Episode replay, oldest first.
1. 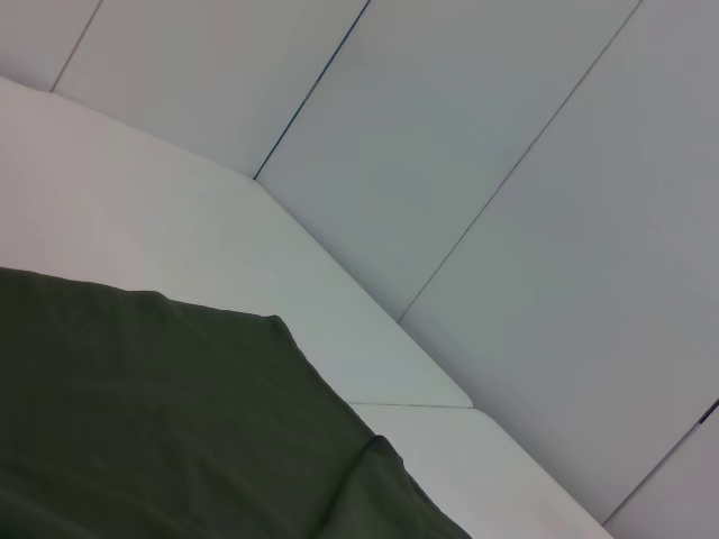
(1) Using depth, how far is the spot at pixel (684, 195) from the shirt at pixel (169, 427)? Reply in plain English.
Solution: The Euclidean distance from the spot at pixel (684, 195) to the shirt at pixel (169, 427) measures 707 mm.
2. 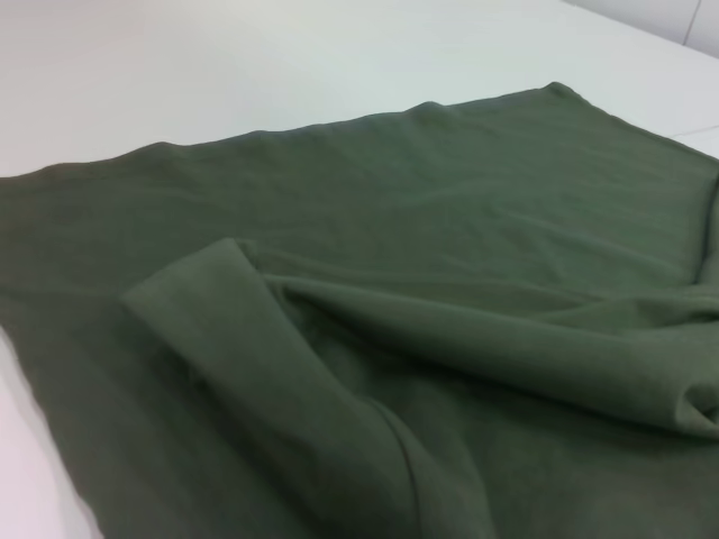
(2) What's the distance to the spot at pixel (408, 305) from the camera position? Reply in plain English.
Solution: The distance from the camera to the spot at pixel (408, 305) is 308 mm.
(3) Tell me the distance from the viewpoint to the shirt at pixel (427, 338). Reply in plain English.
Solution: Relative to the camera, the shirt at pixel (427, 338) sits at a depth of 305 mm.
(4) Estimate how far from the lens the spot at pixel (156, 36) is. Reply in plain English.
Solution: Seen from the camera, the spot at pixel (156, 36) lies at a depth of 651 mm.
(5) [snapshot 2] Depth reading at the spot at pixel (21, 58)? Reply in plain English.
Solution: The range from the camera to the spot at pixel (21, 58) is 562 mm.
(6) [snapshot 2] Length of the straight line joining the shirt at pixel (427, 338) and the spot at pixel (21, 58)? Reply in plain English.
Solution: The segment joining the shirt at pixel (427, 338) and the spot at pixel (21, 58) has a length of 447 mm.
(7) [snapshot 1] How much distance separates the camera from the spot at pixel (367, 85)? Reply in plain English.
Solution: In camera coordinates, the spot at pixel (367, 85) has a depth of 1147 mm.
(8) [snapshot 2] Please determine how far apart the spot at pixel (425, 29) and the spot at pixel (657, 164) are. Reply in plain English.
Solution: A string stretched from the spot at pixel (425, 29) to the spot at pixel (657, 164) would measure 348 mm.
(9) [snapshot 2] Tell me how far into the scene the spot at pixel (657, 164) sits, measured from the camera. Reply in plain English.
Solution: The estimated depth of the spot at pixel (657, 164) from the camera is 535 mm.
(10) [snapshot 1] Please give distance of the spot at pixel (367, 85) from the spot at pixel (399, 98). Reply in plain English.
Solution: Between the spot at pixel (367, 85) and the spot at pixel (399, 98), the distance is 69 mm.
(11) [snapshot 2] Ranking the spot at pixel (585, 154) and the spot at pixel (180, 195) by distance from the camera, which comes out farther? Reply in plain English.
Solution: From the camera's viewpoint, the farther of the spot at pixel (585, 154) and the spot at pixel (180, 195) is the spot at pixel (585, 154).
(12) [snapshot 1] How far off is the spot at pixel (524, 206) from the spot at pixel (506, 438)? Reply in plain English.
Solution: The segment joining the spot at pixel (506, 438) and the spot at pixel (524, 206) has a length of 326 mm.
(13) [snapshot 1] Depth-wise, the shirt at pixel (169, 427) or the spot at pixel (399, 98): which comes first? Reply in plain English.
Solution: Of the spot at pixel (399, 98) and the shirt at pixel (169, 427), the one nearer the lens is the shirt at pixel (169, 427).
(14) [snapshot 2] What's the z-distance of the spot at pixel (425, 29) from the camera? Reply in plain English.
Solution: From where the picture was taken, the spot at pixel (425, 29) is about 781 mm away.
